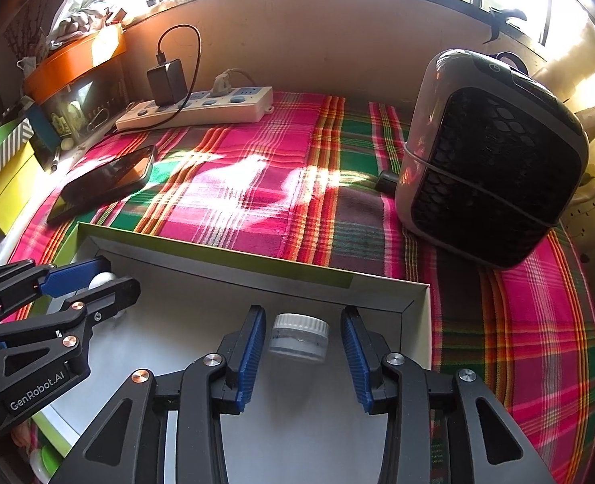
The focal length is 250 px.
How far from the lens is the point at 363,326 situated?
0.317 feet

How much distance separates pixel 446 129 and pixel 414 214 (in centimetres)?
6.0

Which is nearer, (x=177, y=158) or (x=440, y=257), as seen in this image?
(x=440, y=257)

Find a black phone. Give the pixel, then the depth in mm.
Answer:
[102,180], 205 mm

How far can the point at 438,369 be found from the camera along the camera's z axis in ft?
0.362

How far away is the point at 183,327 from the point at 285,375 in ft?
0.210

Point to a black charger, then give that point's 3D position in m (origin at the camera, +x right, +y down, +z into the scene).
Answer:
[167,83], at (-0.179, -0.220, 0.254)

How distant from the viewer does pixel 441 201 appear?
126 mm

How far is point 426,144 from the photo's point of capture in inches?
4.44

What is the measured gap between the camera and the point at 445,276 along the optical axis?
14.5cm

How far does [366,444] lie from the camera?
8.8cm

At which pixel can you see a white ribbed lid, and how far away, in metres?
[301,322], 0.103 metres

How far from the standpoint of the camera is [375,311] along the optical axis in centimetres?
13.0

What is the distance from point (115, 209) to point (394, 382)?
0.836ft

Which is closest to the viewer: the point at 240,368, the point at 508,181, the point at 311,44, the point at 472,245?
the point at 240,368

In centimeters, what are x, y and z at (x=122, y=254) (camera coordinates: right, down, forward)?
(-13.1, 0.8, 15.1)

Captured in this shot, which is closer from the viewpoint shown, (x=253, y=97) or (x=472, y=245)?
(x=472, y=245)

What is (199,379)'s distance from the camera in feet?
0.210

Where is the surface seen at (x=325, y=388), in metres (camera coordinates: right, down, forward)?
(0.014, 0.073, 0.107)

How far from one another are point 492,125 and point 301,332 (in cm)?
13.5
